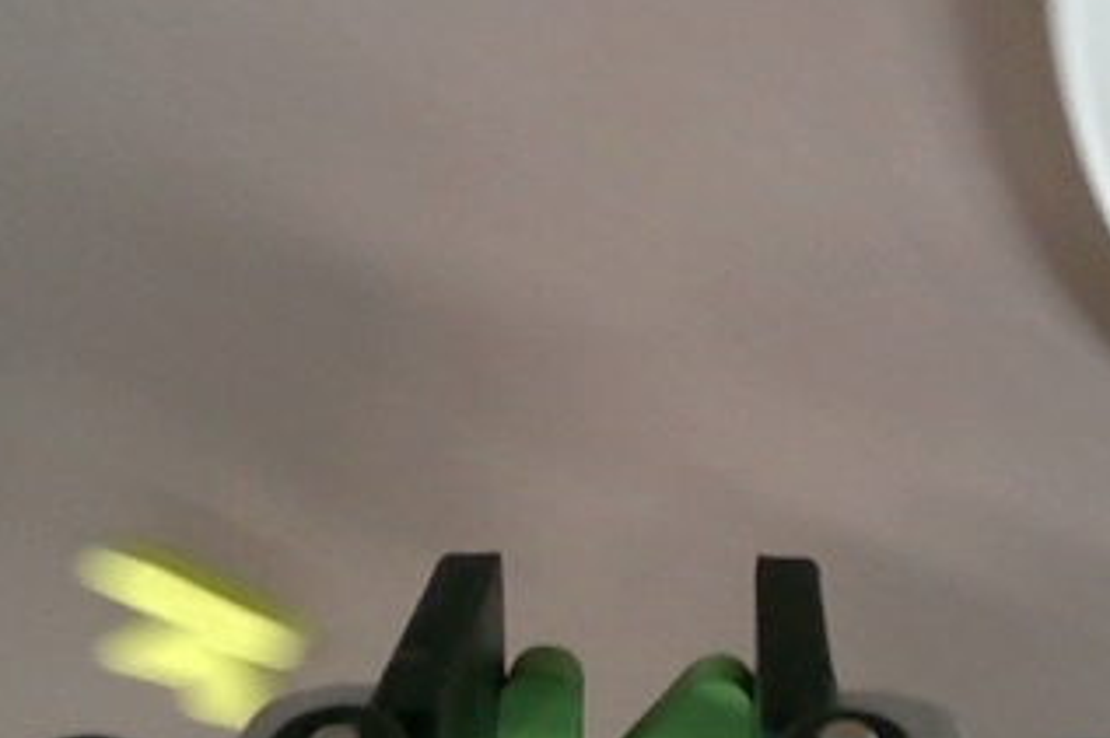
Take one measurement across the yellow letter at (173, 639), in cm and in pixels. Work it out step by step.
Real span ≈ 2.3 cm
Opposite edges: (147, 685), (210, 576)
Span in the image = √((210 − 147)² + (685 − 576)²) = 126 px
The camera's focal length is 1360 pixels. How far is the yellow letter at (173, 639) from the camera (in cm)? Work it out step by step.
Distance from the camera = focal length × real span / span in the image = 1360 × 2.3 / 126 = 24.8 cm
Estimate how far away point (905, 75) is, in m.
0.240
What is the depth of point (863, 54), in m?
0.239
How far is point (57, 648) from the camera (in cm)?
24.9
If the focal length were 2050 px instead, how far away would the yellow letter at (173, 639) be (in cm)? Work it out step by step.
Distance from the camera = focal length × real span / span in the image = 2050 × 2.3 / 126 = 37.4 cm
